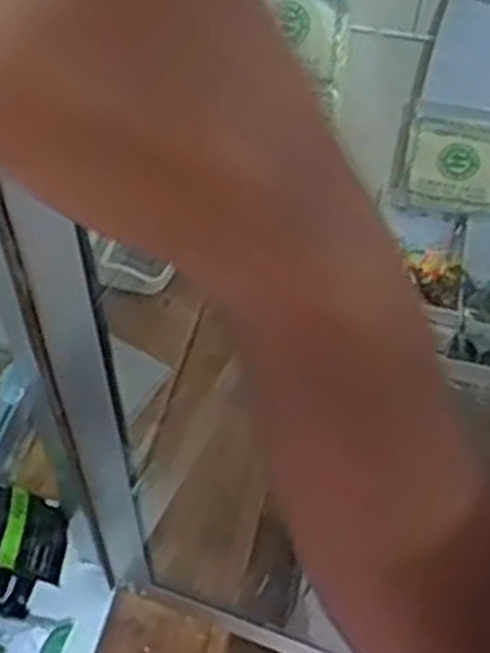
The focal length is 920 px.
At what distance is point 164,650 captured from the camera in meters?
0.660

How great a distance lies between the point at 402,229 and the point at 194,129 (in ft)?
2.504

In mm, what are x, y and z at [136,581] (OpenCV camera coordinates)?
(-69, 162, 625)

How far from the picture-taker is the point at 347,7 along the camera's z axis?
2.354 feet

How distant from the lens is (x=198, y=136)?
0.141 m

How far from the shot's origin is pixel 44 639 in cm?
60.2

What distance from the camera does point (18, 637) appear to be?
1.955 feet

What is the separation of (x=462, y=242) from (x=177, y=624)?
42.7 centimetres

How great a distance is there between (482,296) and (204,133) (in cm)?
76.8

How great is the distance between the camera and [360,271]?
175 millimetres

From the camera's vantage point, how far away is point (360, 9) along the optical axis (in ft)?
2.363

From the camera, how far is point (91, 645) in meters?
0.626

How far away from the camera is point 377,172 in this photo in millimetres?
881

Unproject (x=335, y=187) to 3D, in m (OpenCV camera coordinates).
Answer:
(0.016, -0.025, 0.164)

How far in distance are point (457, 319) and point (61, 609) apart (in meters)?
0.400

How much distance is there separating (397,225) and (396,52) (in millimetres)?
195

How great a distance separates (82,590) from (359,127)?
1.519 ft

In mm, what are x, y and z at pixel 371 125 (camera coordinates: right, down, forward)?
(118, -187, 837)
